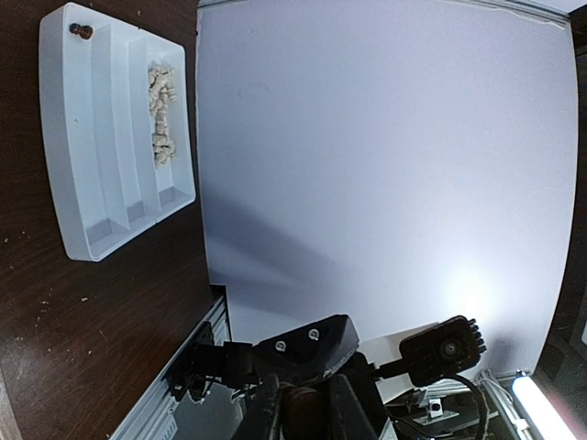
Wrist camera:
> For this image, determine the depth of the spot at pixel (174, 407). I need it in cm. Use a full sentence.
The spot at pixel (174, 407) is at a depth of 45.5 cm.
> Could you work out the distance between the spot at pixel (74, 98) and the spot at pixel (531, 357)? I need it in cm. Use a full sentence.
Going straight from the spot at pixel (74, 98) to the spot at pixel (531, 357) covers 119.6 cm.
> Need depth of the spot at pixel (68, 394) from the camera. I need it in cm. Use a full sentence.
From where the picture was taken, the spot at pixel (68, 394) is about 23.6 cm away.
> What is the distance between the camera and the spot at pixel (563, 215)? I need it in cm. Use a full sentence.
Measured from the camera, the spot at pixel (563, 215) is 62.3 cm away.
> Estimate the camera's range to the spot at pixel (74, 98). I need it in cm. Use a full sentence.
From where the picture was taken, the spot at pixel (74, 98) is about 25.8 cm away.
